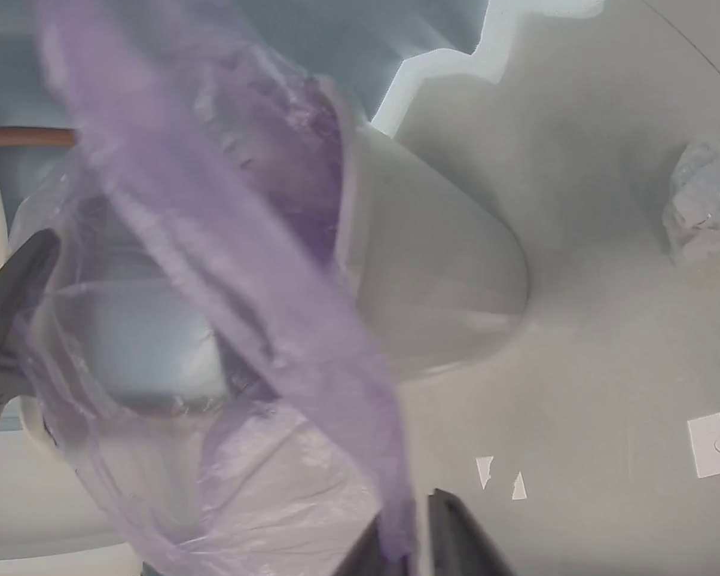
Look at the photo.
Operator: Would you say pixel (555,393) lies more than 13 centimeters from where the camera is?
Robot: yes
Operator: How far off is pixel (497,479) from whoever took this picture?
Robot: approximately 26.9 centimeters
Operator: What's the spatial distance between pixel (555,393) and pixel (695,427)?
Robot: approximately 13.2 centimeters
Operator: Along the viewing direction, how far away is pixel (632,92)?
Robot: approximately 21.2 centimeters
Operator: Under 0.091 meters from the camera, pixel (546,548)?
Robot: no
